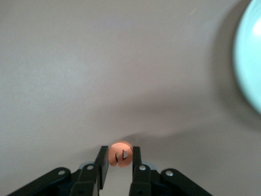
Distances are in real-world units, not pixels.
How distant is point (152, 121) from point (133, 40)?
0.110 meters

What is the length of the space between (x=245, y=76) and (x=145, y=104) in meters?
0.132

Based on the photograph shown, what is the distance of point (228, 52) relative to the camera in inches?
8.26

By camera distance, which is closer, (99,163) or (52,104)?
(99,163)

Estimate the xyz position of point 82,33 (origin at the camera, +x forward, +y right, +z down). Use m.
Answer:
(0.200, -0.063, -0.083)

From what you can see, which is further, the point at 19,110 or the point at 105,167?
the point at 19,110

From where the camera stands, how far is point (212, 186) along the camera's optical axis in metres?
0.222

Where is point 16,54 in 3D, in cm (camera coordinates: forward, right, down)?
(19.8, -14.6, -5.6)

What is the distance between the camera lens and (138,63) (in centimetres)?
20.6

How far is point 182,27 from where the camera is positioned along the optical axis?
0.675 ft

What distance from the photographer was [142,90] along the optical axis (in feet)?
0.685

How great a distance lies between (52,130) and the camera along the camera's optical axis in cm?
20.6

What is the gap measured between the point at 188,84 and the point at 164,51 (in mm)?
54

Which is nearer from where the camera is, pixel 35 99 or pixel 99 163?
pixel 99 163

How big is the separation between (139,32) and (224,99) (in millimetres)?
146

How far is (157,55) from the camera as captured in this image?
0.678 ft

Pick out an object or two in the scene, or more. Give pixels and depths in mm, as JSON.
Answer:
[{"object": "green plate", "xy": [249, 65], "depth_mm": 206}]

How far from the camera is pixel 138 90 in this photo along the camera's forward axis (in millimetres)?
208
